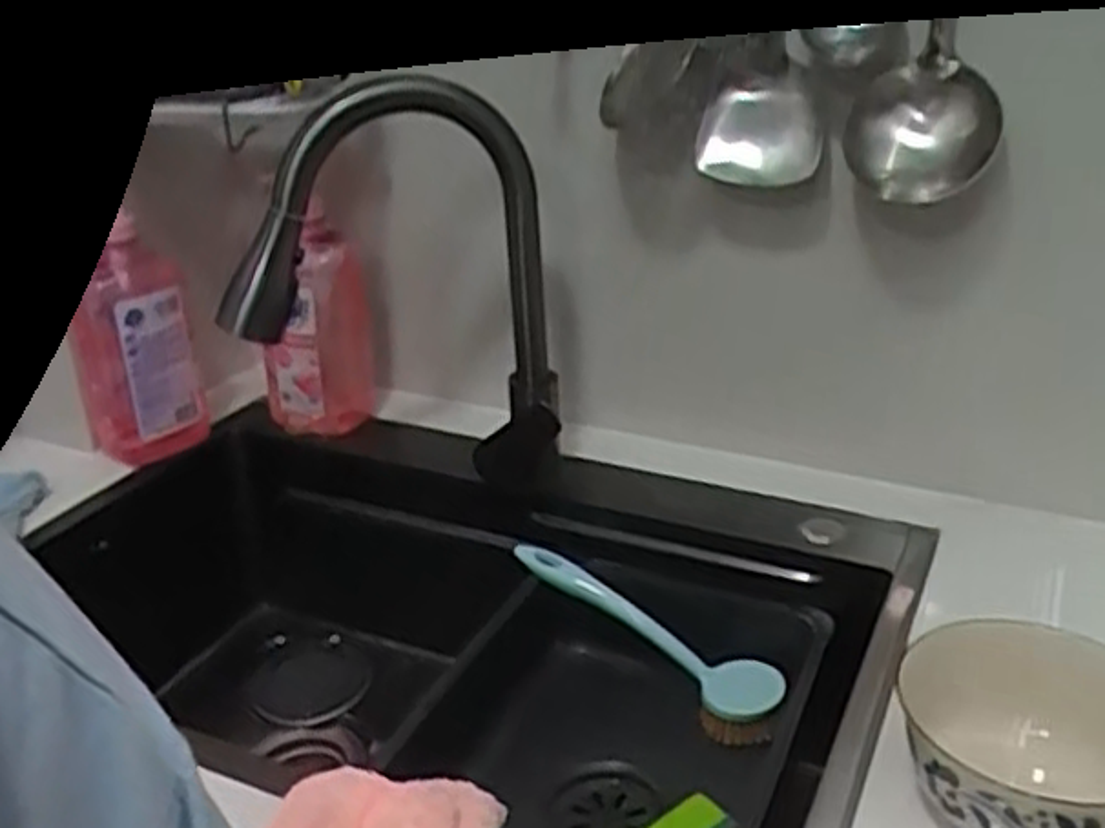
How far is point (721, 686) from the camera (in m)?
0.845
